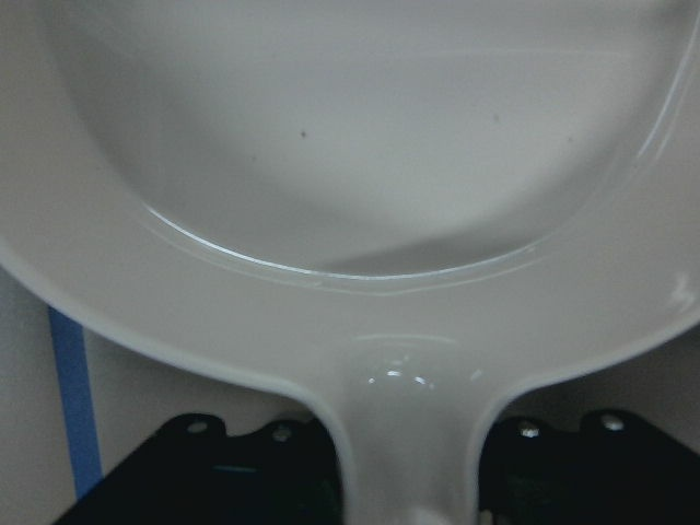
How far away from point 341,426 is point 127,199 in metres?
0.094

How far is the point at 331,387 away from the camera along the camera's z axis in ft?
0.414

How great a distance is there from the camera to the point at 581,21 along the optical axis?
0.159m

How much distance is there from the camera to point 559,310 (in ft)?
0.493

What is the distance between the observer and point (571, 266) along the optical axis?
6.33 inches

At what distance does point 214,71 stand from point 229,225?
4.6 cm

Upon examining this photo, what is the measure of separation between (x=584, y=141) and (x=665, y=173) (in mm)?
27

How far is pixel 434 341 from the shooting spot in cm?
14.1

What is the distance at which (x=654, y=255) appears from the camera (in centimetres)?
15.2

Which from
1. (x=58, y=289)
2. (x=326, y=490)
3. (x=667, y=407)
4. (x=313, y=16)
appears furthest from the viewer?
(x=667, y=407)

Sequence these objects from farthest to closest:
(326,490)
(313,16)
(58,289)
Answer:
(313,16) → (58,289) → (326,490)

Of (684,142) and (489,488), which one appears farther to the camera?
(684,142)

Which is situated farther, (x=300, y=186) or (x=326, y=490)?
(x=300, y=186)

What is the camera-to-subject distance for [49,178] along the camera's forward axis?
137 mm

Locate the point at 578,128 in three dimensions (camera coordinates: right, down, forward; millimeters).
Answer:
(71, -43, 165)

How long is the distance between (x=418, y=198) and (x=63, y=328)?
12.0 centimetres

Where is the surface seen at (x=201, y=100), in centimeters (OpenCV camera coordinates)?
(-4.7, -4.8, 15.3)

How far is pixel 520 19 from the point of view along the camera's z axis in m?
0.158

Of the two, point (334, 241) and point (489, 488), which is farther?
point (334, 241)

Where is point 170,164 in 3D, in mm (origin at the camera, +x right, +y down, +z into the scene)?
(-57, -29, 155)

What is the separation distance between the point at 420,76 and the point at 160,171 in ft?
0.278

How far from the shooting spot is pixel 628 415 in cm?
10.6

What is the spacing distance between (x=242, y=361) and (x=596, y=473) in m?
0.081
